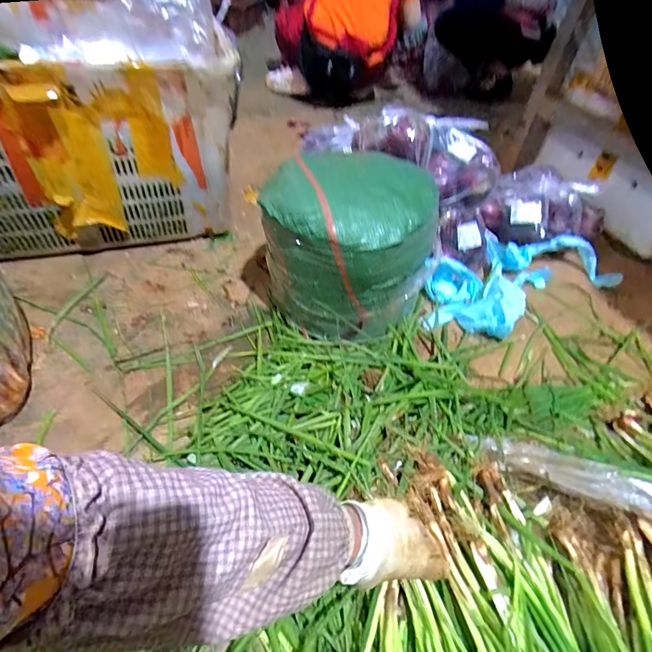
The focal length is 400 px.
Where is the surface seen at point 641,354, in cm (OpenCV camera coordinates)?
(62.3, 5.6, 78.9)

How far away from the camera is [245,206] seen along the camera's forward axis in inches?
39.24

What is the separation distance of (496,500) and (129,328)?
65.8 cm

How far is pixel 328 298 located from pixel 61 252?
1.949 feet

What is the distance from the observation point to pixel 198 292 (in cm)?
80.6

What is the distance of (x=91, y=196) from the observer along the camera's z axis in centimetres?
75.0

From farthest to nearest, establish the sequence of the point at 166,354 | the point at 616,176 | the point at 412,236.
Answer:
the point at 616,176 > the point at 166,354 > the point at 412,236

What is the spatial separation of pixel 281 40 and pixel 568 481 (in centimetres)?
168.1

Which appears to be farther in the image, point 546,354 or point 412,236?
point 546,354

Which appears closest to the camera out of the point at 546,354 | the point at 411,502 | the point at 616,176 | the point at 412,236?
the point at 411,502

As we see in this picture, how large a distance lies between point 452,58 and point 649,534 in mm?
1844

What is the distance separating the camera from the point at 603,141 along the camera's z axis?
1016mm

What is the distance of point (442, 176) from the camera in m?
0.769

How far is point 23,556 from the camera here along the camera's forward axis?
17.8cm

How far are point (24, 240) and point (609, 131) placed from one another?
1360 mm

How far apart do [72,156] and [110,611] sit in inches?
28.20

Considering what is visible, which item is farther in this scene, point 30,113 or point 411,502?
point 30,113

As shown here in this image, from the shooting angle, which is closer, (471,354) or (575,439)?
(575,439)

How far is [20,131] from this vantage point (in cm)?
63.5

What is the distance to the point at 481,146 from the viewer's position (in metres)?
0.865

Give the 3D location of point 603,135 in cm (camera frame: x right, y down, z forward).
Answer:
(70.1, -48.1, 100.9)

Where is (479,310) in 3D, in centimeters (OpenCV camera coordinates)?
(30.5, -3.1, 79.9)

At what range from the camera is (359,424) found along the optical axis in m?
0.559
